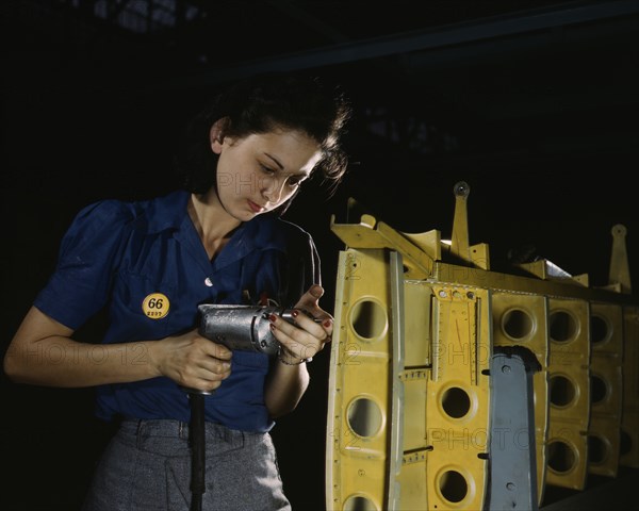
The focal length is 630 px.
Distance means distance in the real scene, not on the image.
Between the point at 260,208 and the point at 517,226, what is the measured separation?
4546 mm

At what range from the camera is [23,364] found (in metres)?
1.34

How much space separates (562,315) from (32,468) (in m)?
3.70

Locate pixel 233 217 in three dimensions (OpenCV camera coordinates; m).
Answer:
(-0.22, -0.10, 1.63)

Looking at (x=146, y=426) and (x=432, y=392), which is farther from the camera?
(x=432, y=392)

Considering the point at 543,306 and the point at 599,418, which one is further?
the point at 599,418

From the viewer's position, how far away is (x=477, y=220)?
578 cm

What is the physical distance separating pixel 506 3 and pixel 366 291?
67.4 inches

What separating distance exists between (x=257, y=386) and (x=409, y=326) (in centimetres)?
69

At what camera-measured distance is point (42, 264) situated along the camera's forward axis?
398 cm

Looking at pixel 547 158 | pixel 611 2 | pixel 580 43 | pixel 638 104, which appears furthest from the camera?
pixel 547 158

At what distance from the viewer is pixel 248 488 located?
1.46 m

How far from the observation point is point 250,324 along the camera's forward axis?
1.35m

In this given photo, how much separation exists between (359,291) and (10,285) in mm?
2822

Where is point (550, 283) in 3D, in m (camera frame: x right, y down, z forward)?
(0.99, 0.12, 2.69)

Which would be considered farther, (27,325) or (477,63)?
(477,63)

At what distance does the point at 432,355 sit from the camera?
2.12 metres

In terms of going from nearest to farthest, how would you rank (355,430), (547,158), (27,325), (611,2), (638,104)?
(27,325) < (355,430) < (611,2) < (638,104) < (547,158)

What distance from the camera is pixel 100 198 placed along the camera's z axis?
391 centimetres

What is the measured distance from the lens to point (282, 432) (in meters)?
5.20

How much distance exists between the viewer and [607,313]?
11.0 ft

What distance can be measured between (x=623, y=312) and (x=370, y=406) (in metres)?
2.15

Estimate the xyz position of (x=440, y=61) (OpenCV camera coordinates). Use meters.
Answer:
(0.70, -1.12, 3.61)
